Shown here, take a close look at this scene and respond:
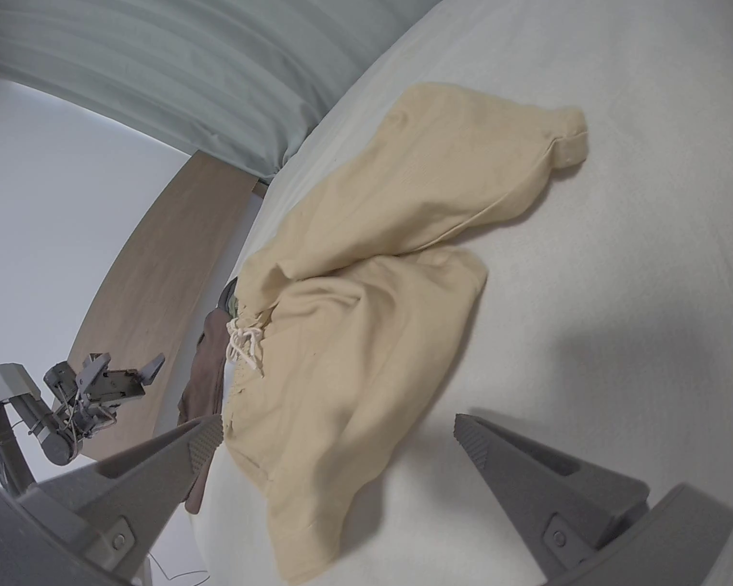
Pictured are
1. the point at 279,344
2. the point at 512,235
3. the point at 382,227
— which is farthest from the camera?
the point at 279,344

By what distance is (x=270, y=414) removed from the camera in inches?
9.18

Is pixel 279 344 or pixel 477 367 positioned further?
pixel 279 344

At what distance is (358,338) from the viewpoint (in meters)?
0.146

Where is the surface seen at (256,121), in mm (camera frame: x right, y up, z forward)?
(-507, 825, 978)

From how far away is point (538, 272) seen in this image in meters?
0.104

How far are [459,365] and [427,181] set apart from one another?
0.098m

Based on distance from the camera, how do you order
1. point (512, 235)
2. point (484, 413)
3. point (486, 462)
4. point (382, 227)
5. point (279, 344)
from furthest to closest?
point (279, 344), point (382, 227), point (512, 235), point (484, 413), point (486, 462)

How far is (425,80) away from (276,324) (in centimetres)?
40.9

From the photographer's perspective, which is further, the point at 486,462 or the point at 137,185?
the point at 137,185

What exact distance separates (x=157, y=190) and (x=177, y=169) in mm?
181

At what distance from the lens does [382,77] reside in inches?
19.89

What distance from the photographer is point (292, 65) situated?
0.783 meters

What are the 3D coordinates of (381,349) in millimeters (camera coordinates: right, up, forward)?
(9, -32, 140)

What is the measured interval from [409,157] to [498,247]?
0.276 feet

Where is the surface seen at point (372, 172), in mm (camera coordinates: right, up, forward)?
(6, 100, 196)

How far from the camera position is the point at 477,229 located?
0.141m

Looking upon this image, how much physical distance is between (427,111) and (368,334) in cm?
21.1

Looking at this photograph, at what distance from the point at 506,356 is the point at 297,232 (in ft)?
0.740

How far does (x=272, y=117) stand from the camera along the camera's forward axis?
3.166 ft

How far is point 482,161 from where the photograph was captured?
0.376 feet

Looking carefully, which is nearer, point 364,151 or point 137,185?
point 364,151

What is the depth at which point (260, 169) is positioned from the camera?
120.0 centimetres
